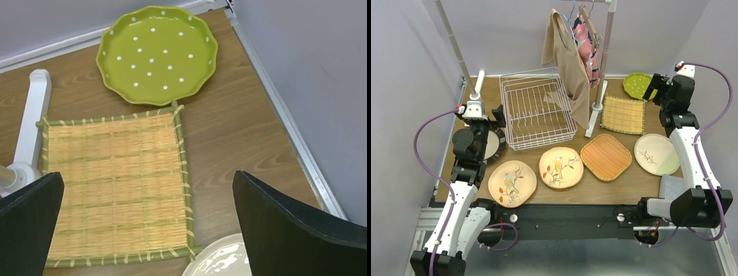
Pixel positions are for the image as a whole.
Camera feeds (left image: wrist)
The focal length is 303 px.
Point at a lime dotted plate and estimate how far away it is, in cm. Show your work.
Pixel: (158, 53)
Endpoints: (101, 75), (213, 35)
Apparent size = sqrt((213 - 101)**2 + (75 - 35)**2) = 119 px
Real size ~ 19.2 cm
Depth = focal length * real size / apparent size = 303 * 19.2 / 119 = 48.9 cm
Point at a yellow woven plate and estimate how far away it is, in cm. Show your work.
Pixel: (114, 184)
Endpoints: (109, 117), (121, 263)
Apparent size = sqrt((121 - 109)**2 + (263 - 117)**2) = 146 px
Real size ~ 21.0 cm
Depth = focal length * real size / apparent size = 303 * 21.0 / 146 = 43.6 cm
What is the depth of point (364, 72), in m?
0.320
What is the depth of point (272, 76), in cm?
49.3
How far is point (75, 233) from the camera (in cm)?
40.6
